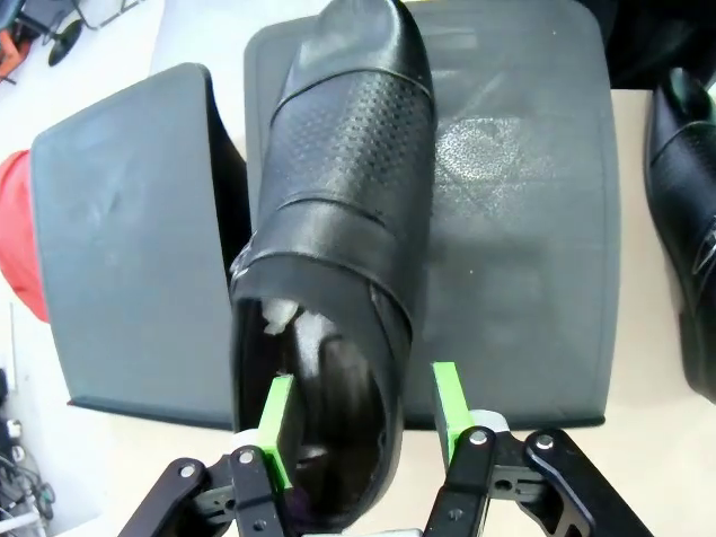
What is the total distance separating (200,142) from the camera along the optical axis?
235 millimetres

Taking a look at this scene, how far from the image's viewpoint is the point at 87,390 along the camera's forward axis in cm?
29.8

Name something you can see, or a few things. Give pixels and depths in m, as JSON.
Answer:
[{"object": "glossy black leather dress shoe", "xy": [346, 169], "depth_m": 0.152}, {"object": "matte black flat stand", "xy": [514, 225], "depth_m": 0.206}]

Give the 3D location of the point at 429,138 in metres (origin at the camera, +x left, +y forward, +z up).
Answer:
(-0.032, 0.178, 0.059)

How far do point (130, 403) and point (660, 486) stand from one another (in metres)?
0.44

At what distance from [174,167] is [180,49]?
181.4 cm

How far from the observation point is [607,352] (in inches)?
7.99

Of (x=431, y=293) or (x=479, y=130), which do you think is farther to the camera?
(x=431, y=293)

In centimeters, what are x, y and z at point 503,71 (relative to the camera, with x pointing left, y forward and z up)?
(-7.8, 19.2, 10.6)

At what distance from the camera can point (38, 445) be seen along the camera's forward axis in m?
1.60

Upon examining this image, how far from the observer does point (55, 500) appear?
5.072ft

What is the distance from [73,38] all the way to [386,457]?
306.1cm

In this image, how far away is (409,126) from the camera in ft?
0.55

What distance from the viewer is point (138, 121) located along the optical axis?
0.802 feet

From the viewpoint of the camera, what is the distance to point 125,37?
5.754 feet

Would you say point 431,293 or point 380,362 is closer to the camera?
point 380,362

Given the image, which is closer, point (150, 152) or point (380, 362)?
point (380, 362)

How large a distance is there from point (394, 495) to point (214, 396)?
0.525ft
